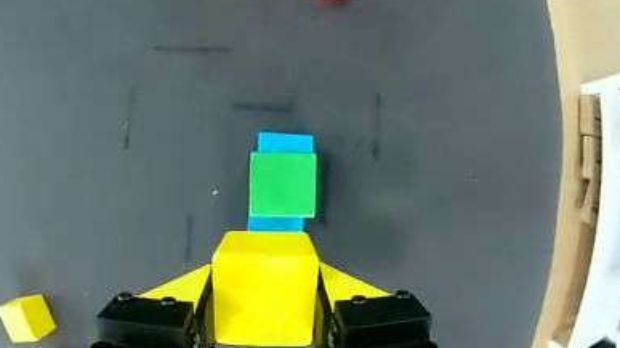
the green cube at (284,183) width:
3.0cm
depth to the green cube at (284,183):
15.2cm
